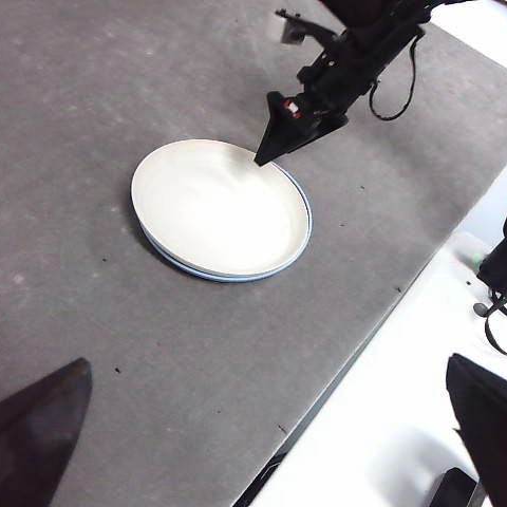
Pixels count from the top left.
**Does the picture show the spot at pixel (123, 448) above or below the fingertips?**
below

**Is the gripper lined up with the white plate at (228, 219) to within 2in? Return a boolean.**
false

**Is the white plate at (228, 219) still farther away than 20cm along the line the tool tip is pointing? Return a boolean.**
true

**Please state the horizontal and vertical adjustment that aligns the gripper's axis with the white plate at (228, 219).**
left: 2.0in and down: 3.4in

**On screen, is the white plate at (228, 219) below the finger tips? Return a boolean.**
false

